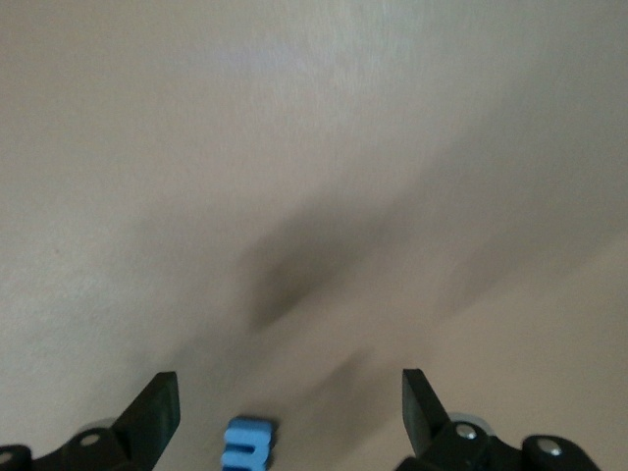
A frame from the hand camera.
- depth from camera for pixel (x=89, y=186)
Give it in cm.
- 17.6 cm
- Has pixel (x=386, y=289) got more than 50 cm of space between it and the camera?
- no
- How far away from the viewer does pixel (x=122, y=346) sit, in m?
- 0.190 m
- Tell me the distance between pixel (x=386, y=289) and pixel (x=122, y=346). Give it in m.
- 0.137 m
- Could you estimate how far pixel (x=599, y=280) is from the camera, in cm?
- 20.0 cm
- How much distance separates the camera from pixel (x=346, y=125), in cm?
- 17.8 cm
